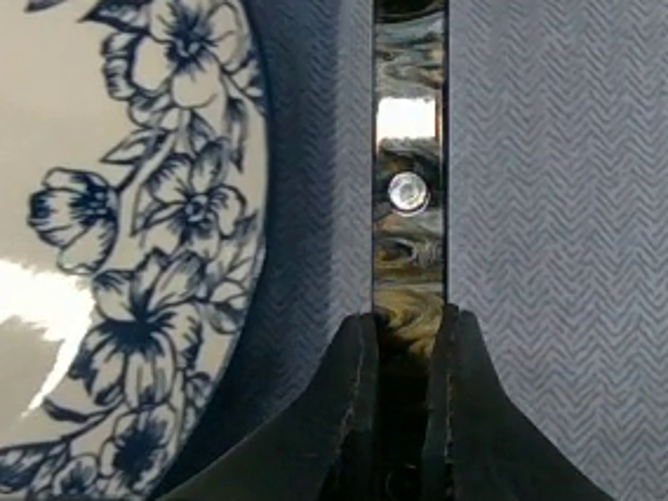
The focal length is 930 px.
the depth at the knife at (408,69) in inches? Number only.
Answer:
5.4
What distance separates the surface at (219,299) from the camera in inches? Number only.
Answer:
7.8
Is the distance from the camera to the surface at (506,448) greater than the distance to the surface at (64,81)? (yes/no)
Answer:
no
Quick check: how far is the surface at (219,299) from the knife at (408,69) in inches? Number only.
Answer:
3.1
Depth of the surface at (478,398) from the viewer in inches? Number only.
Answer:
4.2
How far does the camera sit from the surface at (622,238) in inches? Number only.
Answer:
7.8
